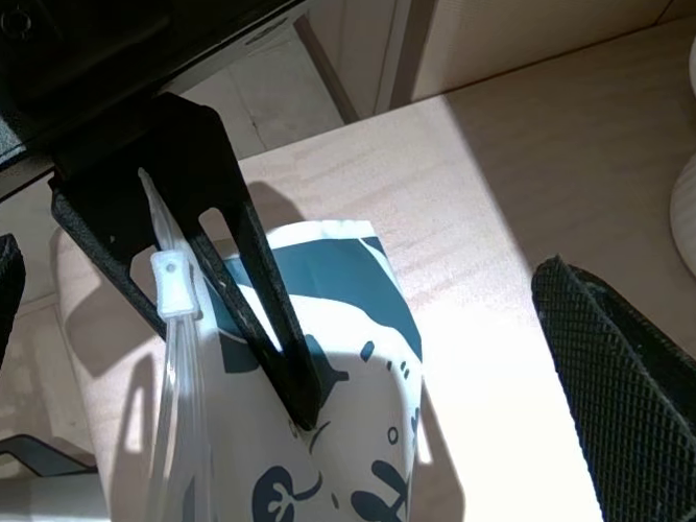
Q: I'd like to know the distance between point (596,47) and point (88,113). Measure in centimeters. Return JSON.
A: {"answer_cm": 29.8}
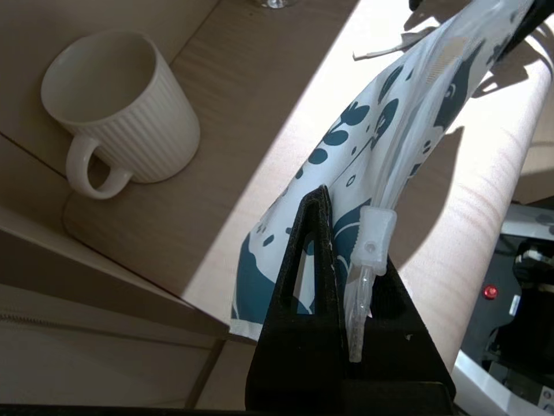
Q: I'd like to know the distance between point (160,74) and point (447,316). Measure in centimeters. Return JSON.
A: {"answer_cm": 27.5}
